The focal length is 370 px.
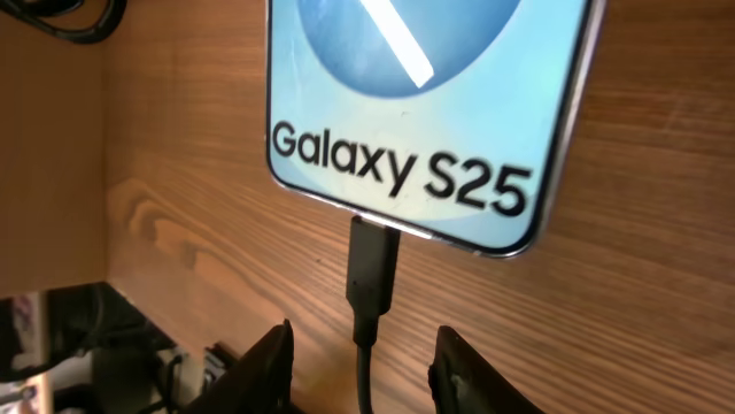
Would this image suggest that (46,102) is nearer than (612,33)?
No

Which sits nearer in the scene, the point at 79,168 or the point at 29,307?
the point at 79,168

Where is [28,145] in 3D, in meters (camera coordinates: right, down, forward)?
(-0.558, -0.100, 0.613)

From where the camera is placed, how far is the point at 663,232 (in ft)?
0.693

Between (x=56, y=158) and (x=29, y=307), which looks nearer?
(x=56, y=158)

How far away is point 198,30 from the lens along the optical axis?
472 mm

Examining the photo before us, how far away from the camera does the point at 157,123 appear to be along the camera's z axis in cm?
55.7

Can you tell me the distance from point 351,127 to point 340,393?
36.5cm

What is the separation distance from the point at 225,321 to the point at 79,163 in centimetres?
43.9

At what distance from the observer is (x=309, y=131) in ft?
0.288

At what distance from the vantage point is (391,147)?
75 mm

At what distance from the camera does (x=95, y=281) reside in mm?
735

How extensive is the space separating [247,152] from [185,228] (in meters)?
0.188

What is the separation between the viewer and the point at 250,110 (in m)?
0.421

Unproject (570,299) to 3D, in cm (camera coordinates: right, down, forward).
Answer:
(13.6, 6.1, 24.3)

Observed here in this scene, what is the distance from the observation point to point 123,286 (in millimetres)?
701

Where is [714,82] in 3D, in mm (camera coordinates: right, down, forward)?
(183, -65, 193)

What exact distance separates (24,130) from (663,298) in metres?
0.846

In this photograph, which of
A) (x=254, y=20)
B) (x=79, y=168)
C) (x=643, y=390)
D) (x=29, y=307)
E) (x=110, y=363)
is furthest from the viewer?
(x=110, y=363)

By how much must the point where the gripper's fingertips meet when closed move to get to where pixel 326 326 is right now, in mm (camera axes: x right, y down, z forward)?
(-38, 88, 286)

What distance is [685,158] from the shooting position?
0.664ft

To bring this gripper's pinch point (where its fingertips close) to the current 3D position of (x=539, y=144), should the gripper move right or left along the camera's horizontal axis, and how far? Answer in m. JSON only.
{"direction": "right", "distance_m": 0.028}

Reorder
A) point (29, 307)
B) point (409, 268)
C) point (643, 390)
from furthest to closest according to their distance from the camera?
point (29, 307) → point (409, 268) → point (643, 390)

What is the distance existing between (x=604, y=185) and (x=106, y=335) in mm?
2066

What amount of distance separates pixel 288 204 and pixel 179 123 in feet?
0.792

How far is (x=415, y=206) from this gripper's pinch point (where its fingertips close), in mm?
42

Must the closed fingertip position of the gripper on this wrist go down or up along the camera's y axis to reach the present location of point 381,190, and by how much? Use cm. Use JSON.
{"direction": "up", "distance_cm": 3.8}
